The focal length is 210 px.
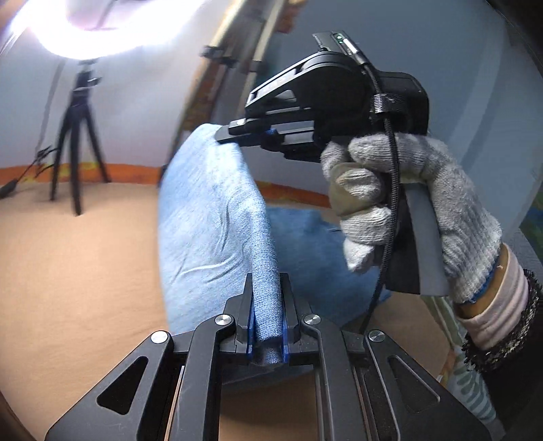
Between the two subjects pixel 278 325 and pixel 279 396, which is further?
pixel 279 396

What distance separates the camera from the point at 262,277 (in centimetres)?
10.1

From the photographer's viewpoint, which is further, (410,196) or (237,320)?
(410,196)

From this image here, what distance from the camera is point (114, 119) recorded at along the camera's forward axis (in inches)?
11.18

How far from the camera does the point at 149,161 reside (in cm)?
38.2

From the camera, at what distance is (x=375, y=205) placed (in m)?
0.112

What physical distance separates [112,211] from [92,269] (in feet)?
0.331

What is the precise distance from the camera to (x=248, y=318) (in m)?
0.080

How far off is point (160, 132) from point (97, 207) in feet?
0.657

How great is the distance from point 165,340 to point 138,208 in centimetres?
27.6

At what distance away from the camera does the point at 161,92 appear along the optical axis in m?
0.290

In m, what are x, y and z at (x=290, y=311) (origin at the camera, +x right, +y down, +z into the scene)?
(0.010, 0.037, 0.086)

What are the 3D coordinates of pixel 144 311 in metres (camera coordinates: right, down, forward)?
(-0.130, 0.090, 0.181)

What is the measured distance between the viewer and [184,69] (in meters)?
0.276

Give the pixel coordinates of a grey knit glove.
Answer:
(465, 217)

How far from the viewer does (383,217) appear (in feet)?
0.347

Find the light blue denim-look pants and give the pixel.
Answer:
[210, 230]

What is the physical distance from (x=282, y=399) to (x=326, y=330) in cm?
15.8

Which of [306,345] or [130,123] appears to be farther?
[130,123]

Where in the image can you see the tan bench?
(77, 271)
